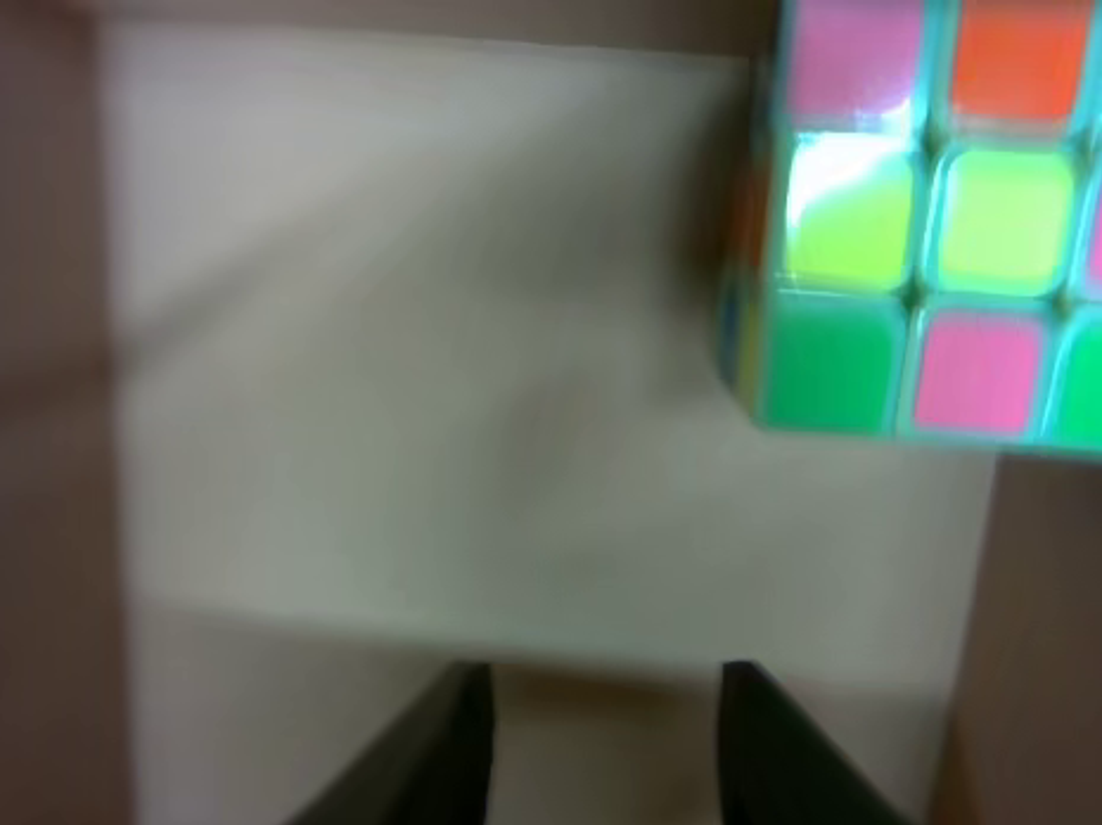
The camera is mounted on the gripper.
How much distance separates the camera from the colored cube at (851, 186)?
approx. 10 centimetres
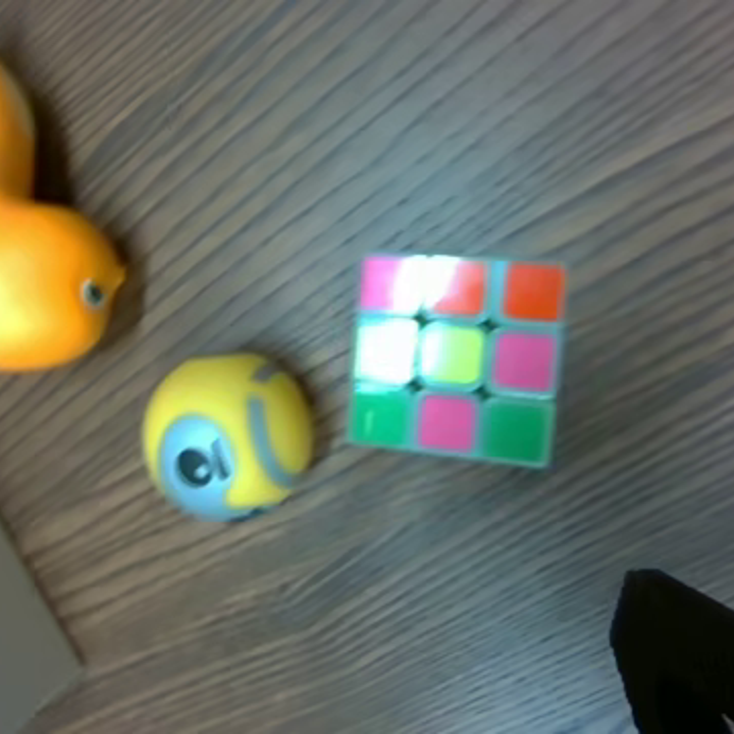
How much distance separates the camera from the orange toy at (17, 272)?
approx. 22 centimetres
